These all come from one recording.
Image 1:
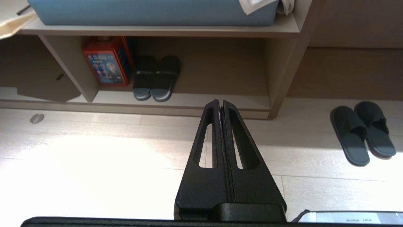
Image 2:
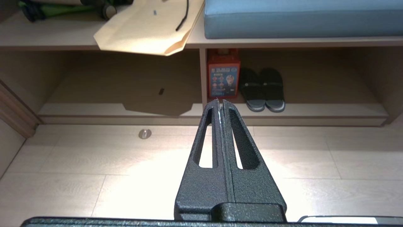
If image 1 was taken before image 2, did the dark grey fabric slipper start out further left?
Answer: no
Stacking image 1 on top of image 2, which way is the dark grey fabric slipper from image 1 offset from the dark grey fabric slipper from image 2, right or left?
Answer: right
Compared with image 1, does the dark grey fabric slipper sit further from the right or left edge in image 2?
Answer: right
